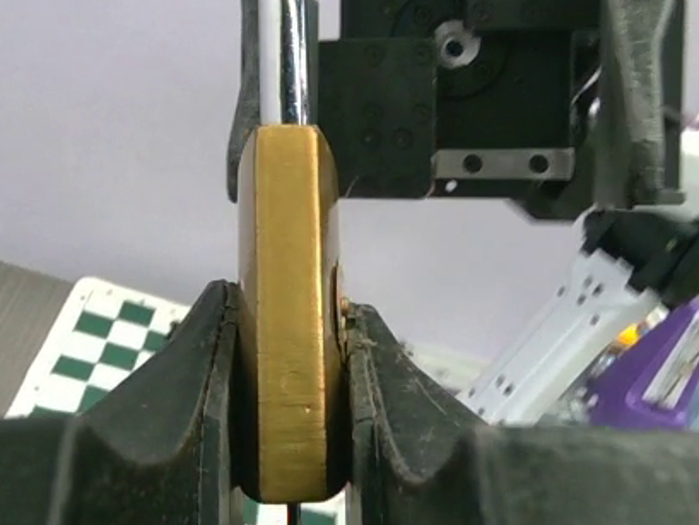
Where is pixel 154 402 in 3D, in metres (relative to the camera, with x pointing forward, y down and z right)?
(0.088, 0.017, -0.023)

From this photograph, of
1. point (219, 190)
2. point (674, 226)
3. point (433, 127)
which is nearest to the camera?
point (433, 127)

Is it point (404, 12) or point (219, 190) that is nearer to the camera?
point (404, 12)

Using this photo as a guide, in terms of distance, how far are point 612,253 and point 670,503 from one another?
0.566m

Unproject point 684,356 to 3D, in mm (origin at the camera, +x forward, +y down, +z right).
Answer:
(907, 112, 401)

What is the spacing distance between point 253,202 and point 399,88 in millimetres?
128

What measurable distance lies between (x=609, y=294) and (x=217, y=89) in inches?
17.71

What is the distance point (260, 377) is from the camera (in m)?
0.101

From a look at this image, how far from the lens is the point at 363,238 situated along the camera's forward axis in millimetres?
884

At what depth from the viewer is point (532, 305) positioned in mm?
945

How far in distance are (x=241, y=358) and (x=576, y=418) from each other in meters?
0.935

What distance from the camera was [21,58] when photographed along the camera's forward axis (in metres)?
0.749

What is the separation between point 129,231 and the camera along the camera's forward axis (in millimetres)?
861

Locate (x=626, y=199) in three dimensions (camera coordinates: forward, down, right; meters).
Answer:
(0.153, -0.013, 0.057)

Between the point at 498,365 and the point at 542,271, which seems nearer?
the point at 498,365

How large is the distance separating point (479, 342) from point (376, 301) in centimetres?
15.2

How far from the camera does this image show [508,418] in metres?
0.601

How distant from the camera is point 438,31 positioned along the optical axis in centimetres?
24.1

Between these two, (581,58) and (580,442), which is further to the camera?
(581,58)

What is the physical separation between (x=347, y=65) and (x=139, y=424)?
0.168 metres

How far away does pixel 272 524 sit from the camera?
67.9cm

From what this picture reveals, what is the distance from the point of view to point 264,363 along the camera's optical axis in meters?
0.102

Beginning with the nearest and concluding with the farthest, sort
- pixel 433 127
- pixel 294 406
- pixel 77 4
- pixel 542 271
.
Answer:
pixel 294 406 → pixel 433 127 → pixel 77 4 → pixel 542 271
